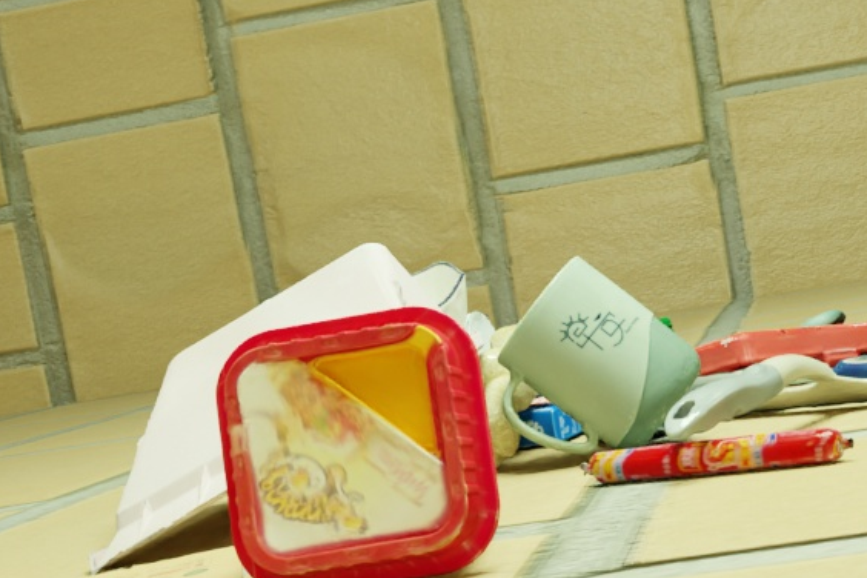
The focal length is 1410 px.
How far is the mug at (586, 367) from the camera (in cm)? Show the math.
Edge pixels: (516, 323), (661, 430)
Real size across the line of sight ~ 11.2 cm
Size in the image = sqrt((661 - 516)**2 + (430 - 323)**2) = 180 px
Distance = focal length * real size / size in the image = 1410 * 11.2 / 180 = 87.7 cm
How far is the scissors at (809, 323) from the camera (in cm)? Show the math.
Edge pixels: (700, 361), (845, 323)
Real size across the line of sight ~ 12.3 cm
Size in the image = sqrt((845 - 700)**2 + (361 - 323)**2) = 150 px
Distance = focal length * real size / size in the image = 1410 * 12.3 / 150 = 115.6 cm
